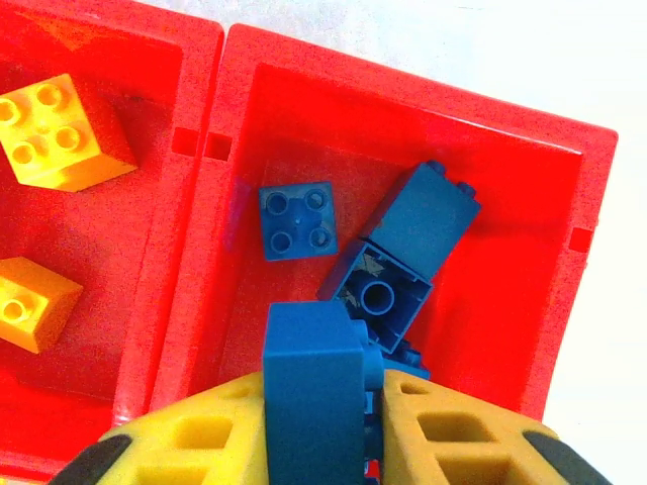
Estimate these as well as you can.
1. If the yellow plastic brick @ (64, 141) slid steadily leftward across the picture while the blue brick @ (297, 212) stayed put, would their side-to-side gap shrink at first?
no
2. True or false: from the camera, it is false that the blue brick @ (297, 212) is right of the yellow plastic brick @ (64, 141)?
false
